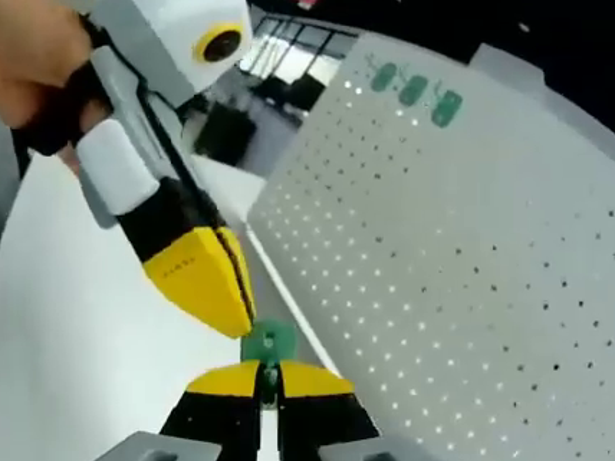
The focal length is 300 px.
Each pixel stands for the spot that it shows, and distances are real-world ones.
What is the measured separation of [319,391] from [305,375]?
1.3 cm

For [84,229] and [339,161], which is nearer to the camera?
[84,229]

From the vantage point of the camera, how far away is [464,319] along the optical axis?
0.25 metres

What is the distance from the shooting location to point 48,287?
0.635ft

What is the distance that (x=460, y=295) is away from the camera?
0.26 m

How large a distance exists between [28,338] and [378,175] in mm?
385

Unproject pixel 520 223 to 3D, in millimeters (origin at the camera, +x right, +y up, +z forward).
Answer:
(196, 4, 228)

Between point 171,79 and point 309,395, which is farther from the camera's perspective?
point 171,79

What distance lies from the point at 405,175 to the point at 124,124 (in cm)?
28.9

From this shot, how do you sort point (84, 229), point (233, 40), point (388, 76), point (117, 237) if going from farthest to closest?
point (388, 76)
point (117, 237)
point (84, 229)
point (233, 40)

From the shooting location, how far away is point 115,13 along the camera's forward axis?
0.282 ft

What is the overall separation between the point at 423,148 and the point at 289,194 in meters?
0.21

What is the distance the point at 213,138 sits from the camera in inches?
104.61

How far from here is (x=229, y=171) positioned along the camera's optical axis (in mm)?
664

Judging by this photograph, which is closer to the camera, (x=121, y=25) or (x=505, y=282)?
(x=121, y=25)

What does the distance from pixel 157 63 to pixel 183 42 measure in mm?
16

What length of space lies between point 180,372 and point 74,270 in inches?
5.61

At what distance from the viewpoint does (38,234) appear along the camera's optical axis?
0.725 feet

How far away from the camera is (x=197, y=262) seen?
0.340 feet

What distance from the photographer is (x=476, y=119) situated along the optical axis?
0.870ft

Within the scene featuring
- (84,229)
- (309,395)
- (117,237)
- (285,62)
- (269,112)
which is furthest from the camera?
(285,62)

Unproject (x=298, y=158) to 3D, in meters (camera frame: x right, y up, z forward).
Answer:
(-0.013, 0.106, 0.442)

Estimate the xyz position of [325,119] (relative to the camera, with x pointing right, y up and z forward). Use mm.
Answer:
(28, 156, 413)
